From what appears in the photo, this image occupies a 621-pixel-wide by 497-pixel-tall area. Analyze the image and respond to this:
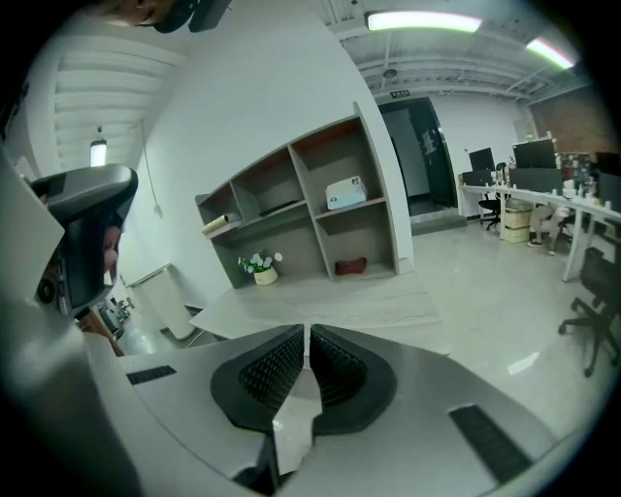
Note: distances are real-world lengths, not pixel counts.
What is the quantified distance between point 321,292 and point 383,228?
0.351 m

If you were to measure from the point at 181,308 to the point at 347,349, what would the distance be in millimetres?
1812

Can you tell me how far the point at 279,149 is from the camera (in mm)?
452

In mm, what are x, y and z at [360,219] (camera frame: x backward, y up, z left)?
(-564, 125, -204)

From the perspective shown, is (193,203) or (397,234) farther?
(193,203)

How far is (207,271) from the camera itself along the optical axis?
1.052m

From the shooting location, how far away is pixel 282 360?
0.077m

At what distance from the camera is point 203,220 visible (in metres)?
0.695

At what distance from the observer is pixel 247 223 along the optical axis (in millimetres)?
593

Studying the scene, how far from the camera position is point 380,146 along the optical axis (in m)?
0.438

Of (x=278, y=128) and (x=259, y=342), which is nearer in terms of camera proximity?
(x=259, y=342)

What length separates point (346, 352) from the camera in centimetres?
6.7

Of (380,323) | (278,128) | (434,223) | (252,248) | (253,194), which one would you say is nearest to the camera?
(380,323)

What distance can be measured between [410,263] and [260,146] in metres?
0.818

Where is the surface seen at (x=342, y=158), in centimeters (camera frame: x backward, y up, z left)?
(-50.5, 35.6, -12.4)

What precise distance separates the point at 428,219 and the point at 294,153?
3105 millimetres

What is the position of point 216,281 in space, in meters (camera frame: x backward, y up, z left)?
(-1.055, -0.252, 0.750)

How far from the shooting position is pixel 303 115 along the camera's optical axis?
46.8 centimetres

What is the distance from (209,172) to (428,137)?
3.947m

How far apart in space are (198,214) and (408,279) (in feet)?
4.038

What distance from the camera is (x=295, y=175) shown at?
0.584 m

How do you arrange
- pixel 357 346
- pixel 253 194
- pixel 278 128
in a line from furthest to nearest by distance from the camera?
pixel 253 194, pixel 278 128, pixel 357 346

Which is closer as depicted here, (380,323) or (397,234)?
(380,323)
